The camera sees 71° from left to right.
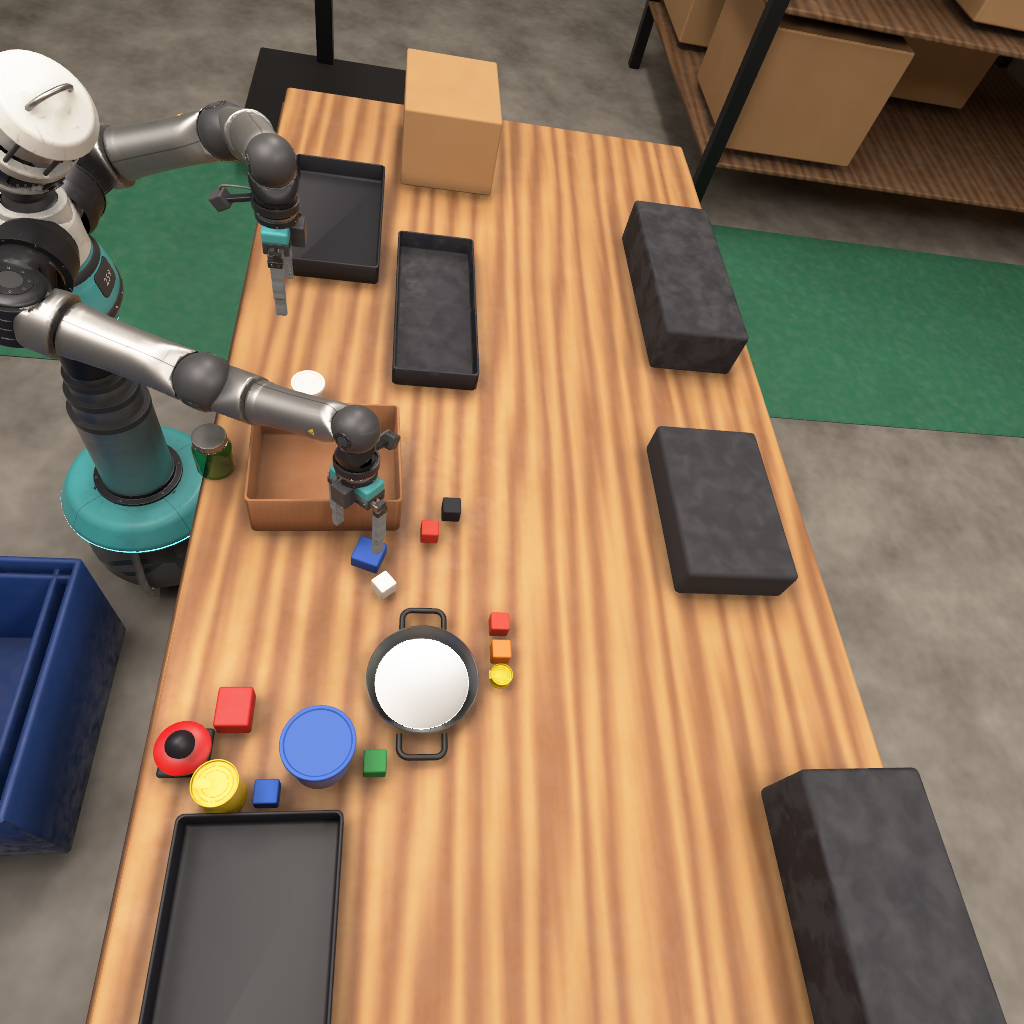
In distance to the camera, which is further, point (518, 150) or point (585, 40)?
point (585, 40)

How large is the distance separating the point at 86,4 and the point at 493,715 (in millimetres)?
4186

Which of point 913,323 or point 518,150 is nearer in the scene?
point 518,150

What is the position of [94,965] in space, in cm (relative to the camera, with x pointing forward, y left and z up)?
(151.4, 88.2, -95.8)

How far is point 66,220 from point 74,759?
115.4 centimetres

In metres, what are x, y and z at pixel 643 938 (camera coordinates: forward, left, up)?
(1.028, -0.188, -0.611)

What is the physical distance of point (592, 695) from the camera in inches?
47.76

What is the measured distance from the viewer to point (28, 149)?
0.929 meters

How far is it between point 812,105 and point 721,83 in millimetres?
421

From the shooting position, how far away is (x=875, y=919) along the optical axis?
0.965 metres

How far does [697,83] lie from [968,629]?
2.748m

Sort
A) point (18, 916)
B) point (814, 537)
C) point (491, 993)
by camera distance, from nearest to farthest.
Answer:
point (491, 993) → point (18, 916) → point (814, 537)

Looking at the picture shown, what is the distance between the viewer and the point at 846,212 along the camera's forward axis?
12.260 ft

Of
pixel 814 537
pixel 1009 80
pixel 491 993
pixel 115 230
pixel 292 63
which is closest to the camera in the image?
pixel 491 993

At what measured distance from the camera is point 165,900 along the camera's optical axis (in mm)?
912

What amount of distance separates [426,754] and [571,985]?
367 millimetres

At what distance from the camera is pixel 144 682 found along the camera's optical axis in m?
1.841

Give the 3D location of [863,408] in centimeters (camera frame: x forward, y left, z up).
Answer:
(291.5, -142.9, 42.1)

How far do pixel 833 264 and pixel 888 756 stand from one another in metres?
2.368

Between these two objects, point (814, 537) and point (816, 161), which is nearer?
point (814, 537)

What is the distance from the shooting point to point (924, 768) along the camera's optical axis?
2106 millimetres

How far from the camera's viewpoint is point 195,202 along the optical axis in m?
2.857

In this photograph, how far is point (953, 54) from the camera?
3536 millimetres
